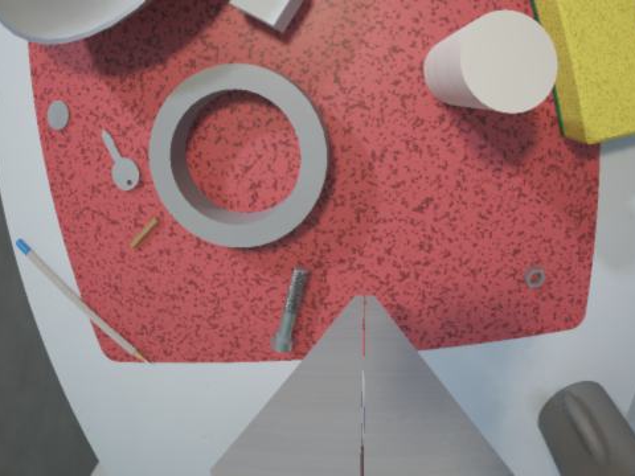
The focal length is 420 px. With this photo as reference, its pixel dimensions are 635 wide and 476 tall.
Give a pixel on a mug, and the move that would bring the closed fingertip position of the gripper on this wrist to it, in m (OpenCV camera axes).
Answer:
[607, 427], offset (0.186, 0.109, 0.066)

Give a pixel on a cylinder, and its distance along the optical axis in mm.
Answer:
(494, 64), 136 mm

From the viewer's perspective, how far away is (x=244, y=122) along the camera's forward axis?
0.241 m

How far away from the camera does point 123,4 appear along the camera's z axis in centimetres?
20.3

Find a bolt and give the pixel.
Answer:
(290, 311)

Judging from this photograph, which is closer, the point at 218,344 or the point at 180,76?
the point at 180,76

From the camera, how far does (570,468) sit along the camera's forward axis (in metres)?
0.229

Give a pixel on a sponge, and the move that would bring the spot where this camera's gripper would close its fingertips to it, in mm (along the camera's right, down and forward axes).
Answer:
(602, 68), offset (131, -120, 11)

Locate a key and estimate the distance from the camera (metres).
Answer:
[122, 165], 0.253 metres

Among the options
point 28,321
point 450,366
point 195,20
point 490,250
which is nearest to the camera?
point 195,20

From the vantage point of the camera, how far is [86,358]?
0.318 m

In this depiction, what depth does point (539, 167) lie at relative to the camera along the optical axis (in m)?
0.232

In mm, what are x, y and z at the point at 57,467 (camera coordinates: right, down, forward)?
(-504, 430, 613)

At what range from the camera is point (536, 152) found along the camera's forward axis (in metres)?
0.229

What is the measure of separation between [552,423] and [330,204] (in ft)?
0.796

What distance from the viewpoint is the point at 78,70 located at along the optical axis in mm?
238

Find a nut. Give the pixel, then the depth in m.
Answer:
[537,279], 0.253 m

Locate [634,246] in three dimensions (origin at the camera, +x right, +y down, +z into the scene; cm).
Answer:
(22.6, 0.6, 24.1)

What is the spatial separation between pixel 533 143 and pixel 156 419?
367 millimetres

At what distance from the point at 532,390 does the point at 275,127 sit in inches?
10.75

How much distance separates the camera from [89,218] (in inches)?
10.72

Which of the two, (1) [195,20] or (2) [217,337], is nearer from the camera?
(1) [195,20]

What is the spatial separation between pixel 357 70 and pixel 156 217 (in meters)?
0.157
